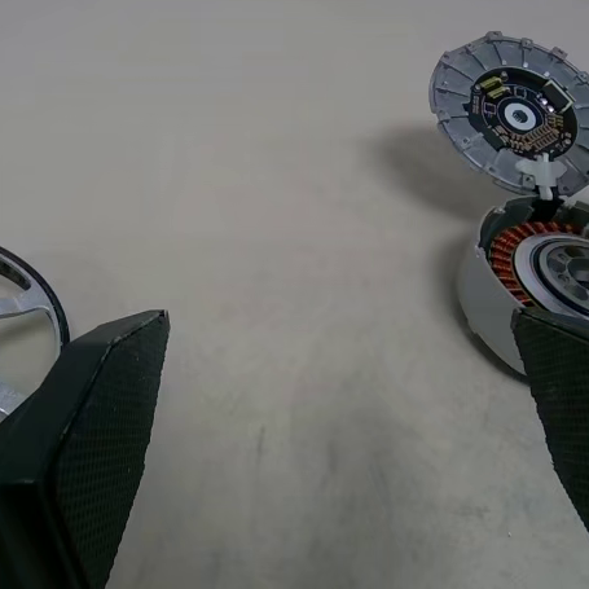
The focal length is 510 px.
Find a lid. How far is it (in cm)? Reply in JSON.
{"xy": [511, 104], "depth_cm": 23.3}
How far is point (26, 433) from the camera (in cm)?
6.0
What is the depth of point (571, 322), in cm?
8.5
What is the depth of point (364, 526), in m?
0.136
